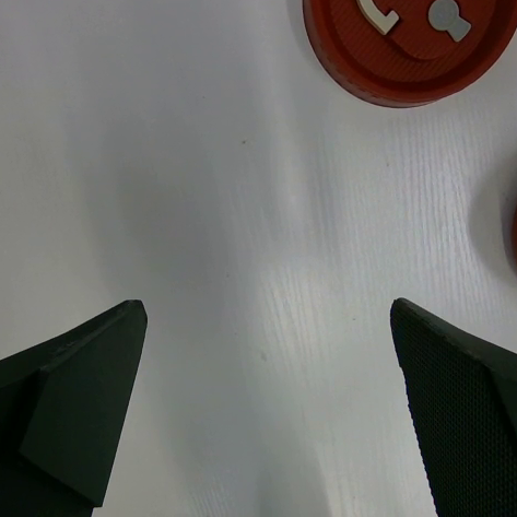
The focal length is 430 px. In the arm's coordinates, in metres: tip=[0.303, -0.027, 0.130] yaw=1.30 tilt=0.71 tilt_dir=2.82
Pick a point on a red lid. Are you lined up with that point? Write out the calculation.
Red lid: at (400, 49)
Where the gripper would land, going straight down: (258, 256)
Gap right in the image ≈ 0.076 m
Gap up in the image ≈ 0.114 m
Image right, in the arm's axes = (cos(yaw), sin(yaw)) = (cos(1.30), sin(1.30)) = (0.267, 0.964)
Image up, in the arm's axes = (-sin(yaw), cos(yaw)) = (-0.964, 0.267)
Move = gap right · image right + gap up · image up = 0.076 · (0.267, 0.964) + 0.114 · (-0.964, 0.267) = (-0.090, 0.104) m
New position = tip + move = (0.303, -0.027) + (-0.090, 0.104) = (0.213, 0.077) m
Distance to move = √((-0.090)² + 0.104²) = 0.138 m
Lined up (within 0.02 m)? 0.138 ≥ 0.02, so no
